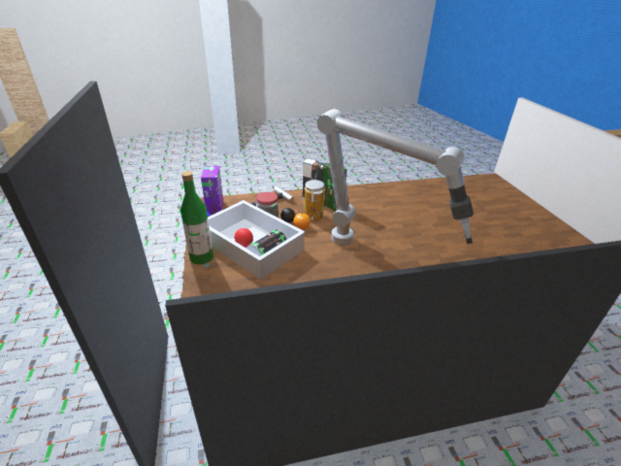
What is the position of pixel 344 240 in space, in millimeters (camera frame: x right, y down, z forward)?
(118, 25, 1293)

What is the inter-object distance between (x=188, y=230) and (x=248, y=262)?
0.203 m

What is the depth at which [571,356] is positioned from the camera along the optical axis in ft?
4.886

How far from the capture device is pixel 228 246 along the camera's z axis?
3.948 ft

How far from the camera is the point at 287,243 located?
3.913 feet

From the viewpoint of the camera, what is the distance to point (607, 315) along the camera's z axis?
218.4cm

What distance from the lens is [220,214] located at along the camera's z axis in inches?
52.08

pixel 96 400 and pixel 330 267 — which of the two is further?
pixel 96 400

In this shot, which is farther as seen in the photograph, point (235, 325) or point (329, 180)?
point (329, 180)

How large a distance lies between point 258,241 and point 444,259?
2.029 feet

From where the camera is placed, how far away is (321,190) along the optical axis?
137.2cm

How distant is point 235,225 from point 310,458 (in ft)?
3.151

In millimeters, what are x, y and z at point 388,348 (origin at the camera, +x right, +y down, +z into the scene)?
(245, 361, 1188)

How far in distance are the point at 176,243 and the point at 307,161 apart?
153.1 centimetres

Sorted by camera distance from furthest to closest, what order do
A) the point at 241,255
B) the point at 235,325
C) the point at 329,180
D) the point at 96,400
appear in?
the point at 96,400 → the point at 329,180 → the point at 241,255 → the point at 235,325

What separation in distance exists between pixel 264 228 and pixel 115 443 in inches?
42.33

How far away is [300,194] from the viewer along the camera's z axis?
160.1 centimetres

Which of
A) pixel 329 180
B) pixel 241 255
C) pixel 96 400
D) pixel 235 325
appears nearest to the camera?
pixel 235 325

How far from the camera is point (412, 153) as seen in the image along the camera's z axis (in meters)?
1.033

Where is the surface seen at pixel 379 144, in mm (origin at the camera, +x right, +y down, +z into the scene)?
(196, -251, 1069)

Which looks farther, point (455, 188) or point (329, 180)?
point (329, 180)

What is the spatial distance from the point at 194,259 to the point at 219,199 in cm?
31.0

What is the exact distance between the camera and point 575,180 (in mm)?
1409
